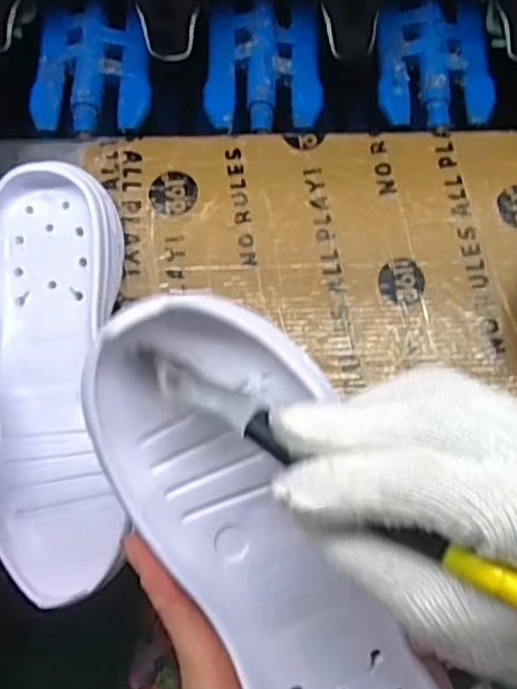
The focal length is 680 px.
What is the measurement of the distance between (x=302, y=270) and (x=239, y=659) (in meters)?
0.251

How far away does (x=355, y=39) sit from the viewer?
0.499m

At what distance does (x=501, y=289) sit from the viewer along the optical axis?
447mm

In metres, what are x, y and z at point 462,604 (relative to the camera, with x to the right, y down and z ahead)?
(0.066, 0.083, 0.219)

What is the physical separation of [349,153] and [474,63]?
15.4 centimetres

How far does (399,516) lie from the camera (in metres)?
0.208

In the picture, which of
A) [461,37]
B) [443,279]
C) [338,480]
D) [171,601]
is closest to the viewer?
[338,480]

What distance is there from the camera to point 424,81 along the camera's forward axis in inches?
20.69

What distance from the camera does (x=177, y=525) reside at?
0.289 meters

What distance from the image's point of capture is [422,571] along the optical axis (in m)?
0.221

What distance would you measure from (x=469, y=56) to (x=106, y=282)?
13.53 inches

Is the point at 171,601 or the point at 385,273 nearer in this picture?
the point at 171,601

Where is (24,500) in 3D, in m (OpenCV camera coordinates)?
(-0.140, 0.093, 0.423)

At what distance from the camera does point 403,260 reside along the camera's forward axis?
1.491 feet

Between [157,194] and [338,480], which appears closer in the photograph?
[338,480]

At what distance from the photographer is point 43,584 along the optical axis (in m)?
0.392

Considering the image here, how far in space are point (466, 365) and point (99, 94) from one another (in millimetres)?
356

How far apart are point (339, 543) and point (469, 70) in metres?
0.439

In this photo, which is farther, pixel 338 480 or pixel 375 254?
pixel 375 254

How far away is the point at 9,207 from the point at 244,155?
0.161 meters

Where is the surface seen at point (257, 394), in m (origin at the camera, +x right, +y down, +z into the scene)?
(0.000, 0.020, 0.276)

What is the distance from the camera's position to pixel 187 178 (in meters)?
0.476

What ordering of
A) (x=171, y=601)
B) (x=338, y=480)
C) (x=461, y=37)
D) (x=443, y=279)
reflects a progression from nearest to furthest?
1. (x=338, y=480)
2. (x=171, y=601)
3. (x=443, y=279)
4. (x=461, y=37)
